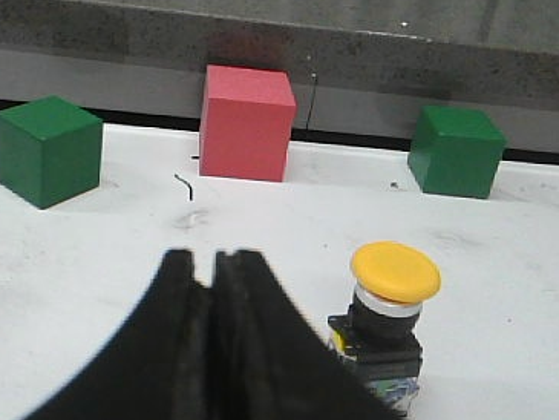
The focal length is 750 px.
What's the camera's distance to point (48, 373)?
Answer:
Somewhere near 13.7 in.
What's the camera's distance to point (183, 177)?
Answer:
Somewhere near 20.5 in.
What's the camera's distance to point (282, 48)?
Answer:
Somewhere near 21.8 in.
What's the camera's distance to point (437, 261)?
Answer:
Somewhere near 19.0 in.
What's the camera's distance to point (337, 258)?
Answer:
Somewhere near 18.4 in.
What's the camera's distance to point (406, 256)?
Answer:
Somewhere near 13.3 in.
